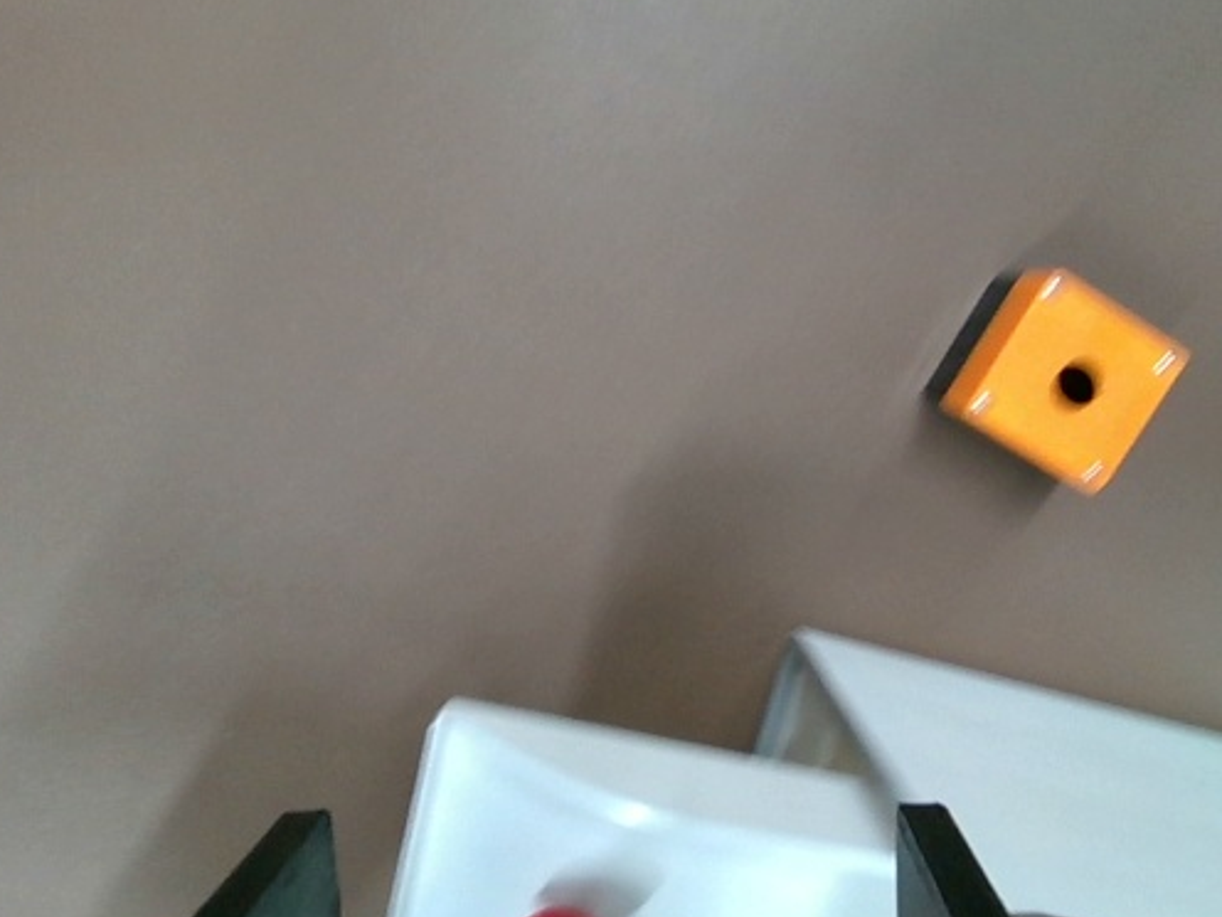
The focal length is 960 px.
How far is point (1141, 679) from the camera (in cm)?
52.6
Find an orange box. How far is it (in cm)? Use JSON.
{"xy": [1063, 375], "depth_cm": 43.3}
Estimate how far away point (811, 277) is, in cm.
46.7
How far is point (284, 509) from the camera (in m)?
0.471
